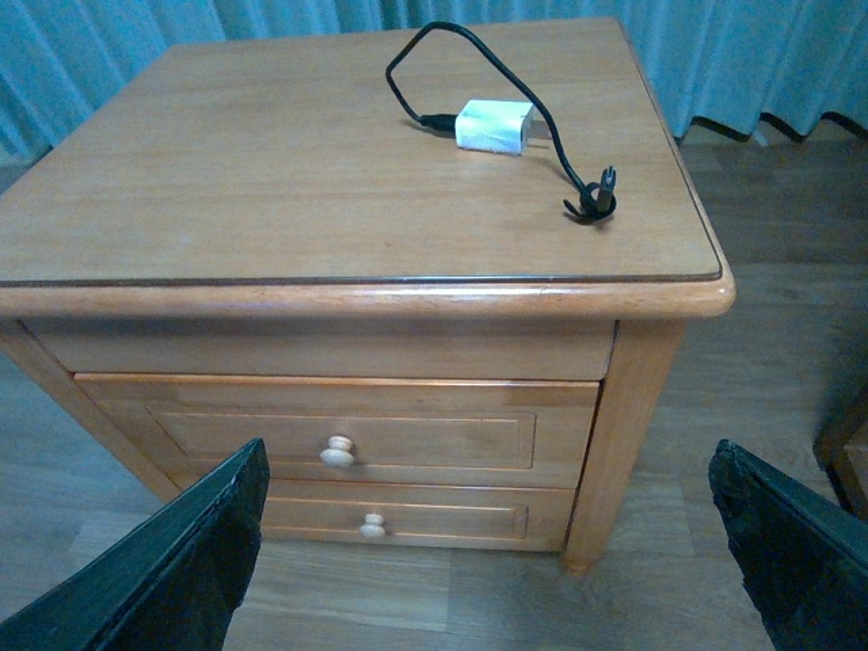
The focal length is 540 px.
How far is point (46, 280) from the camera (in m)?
0.312
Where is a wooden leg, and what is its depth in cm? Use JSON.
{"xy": [646, 345], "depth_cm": 30.8}
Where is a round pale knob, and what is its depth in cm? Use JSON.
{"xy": [335, 457], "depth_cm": 39.8}
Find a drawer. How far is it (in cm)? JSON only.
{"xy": [478, 433], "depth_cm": 39.1}
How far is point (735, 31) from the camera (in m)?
1.086
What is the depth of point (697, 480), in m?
0.705
